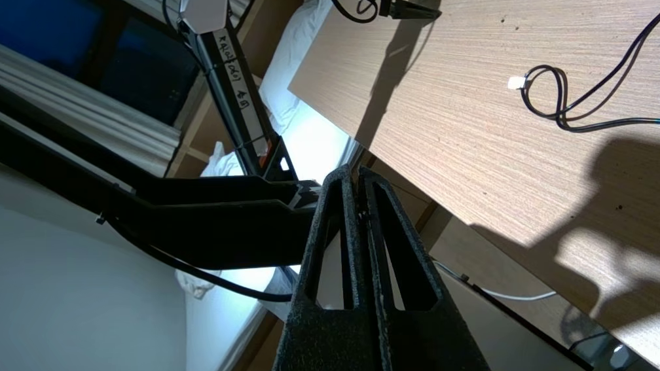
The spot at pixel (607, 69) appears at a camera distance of 368 millimeters.
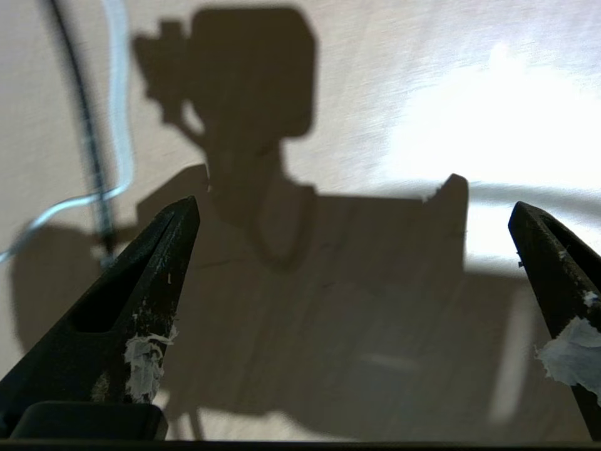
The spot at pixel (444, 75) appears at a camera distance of 164 millimeters.
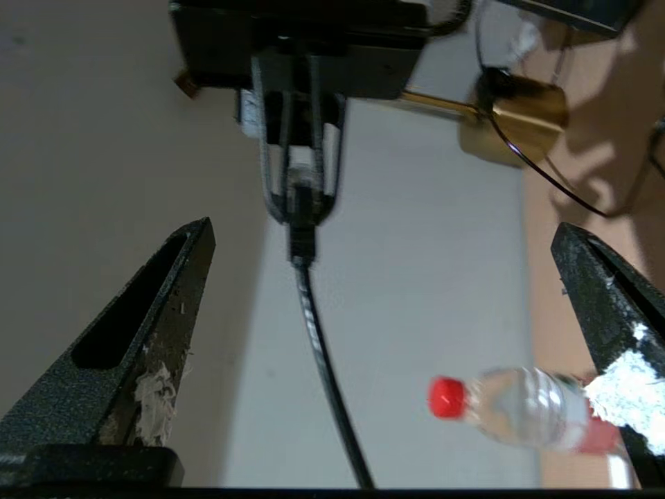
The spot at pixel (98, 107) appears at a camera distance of 605 millimeters.
